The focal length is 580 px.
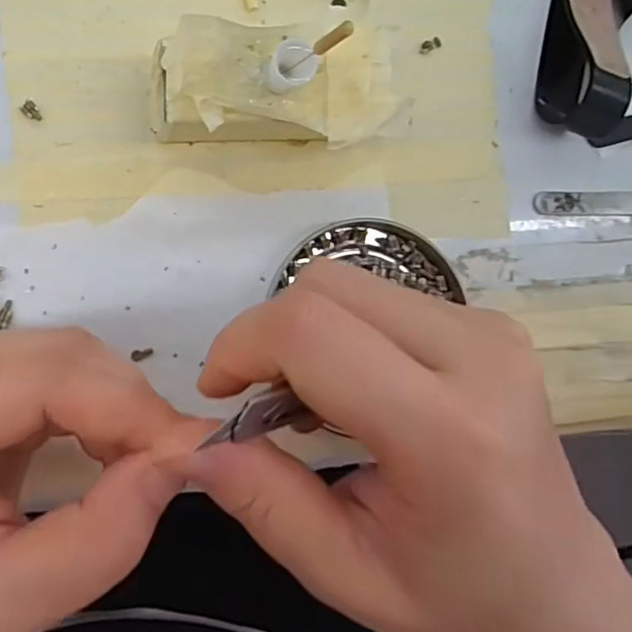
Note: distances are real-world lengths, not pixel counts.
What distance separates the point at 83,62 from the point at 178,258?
0.271ft

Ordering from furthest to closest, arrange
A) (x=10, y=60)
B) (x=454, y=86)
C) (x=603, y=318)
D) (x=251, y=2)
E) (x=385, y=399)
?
(x=603, y=318) → (x=454, y=86) → (x=251, y=2) → (x=10, y=60) → (x=385, y=399)

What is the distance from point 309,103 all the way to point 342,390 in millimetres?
107

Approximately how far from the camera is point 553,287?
0.265 meters

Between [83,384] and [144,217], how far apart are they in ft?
0.293

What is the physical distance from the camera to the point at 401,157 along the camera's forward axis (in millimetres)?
238

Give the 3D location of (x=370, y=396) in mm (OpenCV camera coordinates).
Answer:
(10, 15, 127)

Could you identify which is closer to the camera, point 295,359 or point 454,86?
point 295,359

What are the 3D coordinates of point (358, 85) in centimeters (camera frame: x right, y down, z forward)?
(1.4, -7.9, 19.3)

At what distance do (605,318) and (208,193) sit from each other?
17.0 centimetres

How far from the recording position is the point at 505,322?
16.2 cm

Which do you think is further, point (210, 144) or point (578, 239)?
point (578, 239)

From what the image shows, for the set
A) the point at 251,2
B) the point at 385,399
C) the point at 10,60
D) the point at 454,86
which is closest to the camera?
the point at 385,399

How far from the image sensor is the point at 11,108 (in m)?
0.185

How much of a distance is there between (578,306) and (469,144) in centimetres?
7.9

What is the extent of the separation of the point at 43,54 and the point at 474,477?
0.189 m

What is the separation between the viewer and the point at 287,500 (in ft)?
0.462

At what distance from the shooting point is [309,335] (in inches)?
5.02

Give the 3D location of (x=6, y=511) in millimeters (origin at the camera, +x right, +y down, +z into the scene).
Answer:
(-77, 49, 140)

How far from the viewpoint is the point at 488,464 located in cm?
13.1

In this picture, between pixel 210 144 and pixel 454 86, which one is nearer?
pixel 210 144

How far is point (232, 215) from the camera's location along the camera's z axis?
0.701 ft

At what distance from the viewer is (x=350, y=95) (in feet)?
0.632
